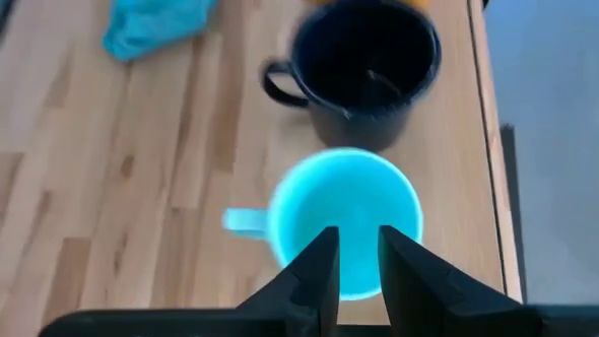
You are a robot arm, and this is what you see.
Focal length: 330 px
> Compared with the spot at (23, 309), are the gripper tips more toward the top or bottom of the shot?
Top
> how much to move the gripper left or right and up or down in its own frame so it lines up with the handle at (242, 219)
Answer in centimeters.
Left: 6.5 cm, down: 3.6 cm
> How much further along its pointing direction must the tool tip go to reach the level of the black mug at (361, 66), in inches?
8.8 in
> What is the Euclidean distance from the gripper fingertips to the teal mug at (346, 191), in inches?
4.2 in
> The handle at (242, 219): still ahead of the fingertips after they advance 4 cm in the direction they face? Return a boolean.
True
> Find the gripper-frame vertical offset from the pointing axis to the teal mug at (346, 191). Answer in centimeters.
Down: 2.5 cm
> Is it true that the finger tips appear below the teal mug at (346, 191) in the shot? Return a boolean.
True
